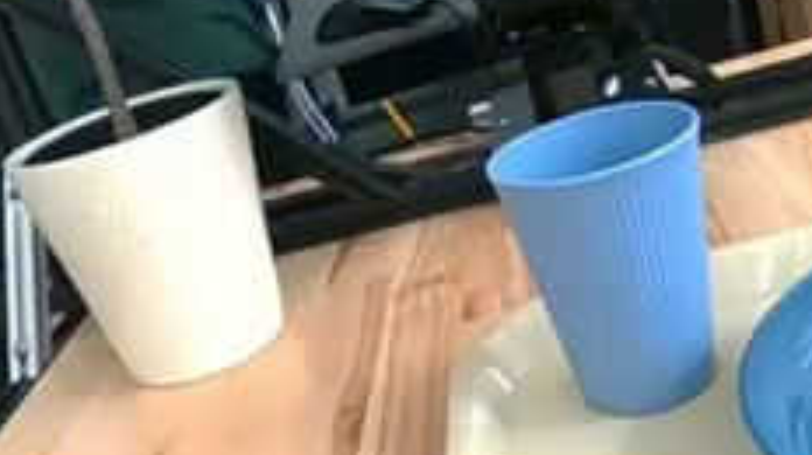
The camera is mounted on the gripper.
Drag the cup horizontally toward the nearest side edge of the frame. Which of its sides is at the front, left or right?
A: right
B: left
A: right

A person stands in front of the camera, facing it. Which of their hands, left or right, is nearer to the cup?
A: left
B: right
A: left

